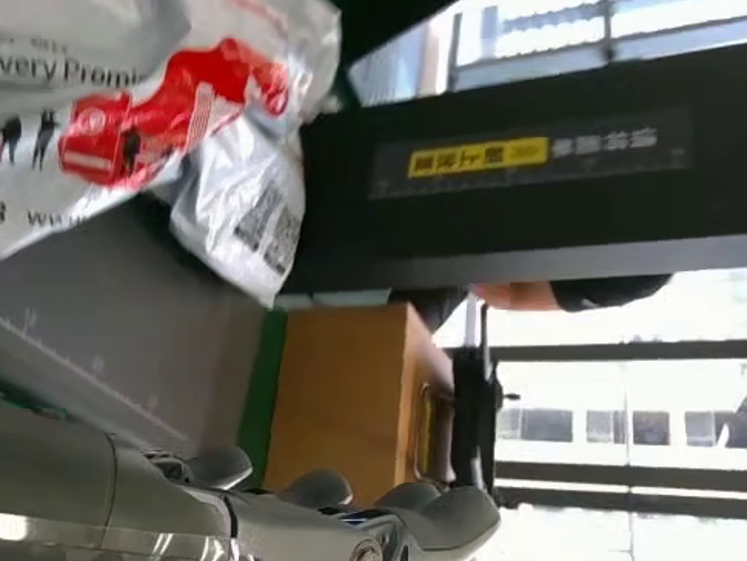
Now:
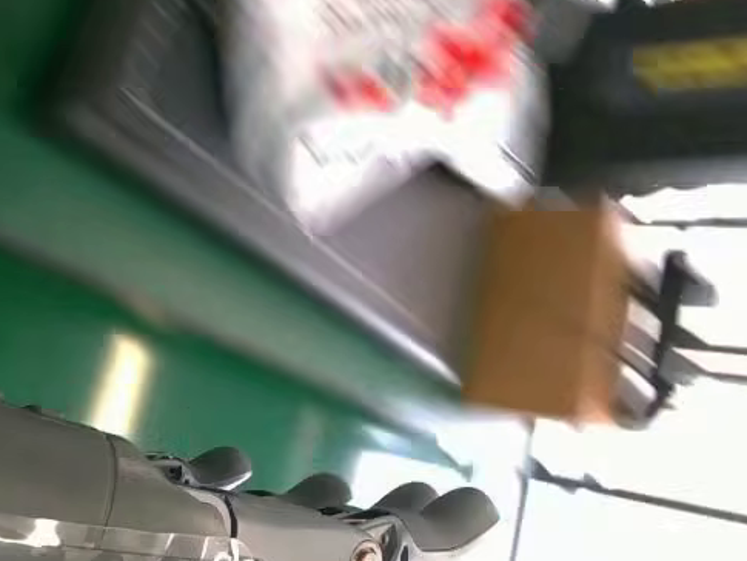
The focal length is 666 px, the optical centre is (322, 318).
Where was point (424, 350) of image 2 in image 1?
hidden
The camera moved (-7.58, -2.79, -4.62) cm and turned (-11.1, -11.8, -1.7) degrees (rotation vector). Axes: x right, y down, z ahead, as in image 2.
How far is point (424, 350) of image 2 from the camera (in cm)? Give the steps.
Match in image 1: hidden, so can't triangulate
Depth by eye ≈ 42.7 cm
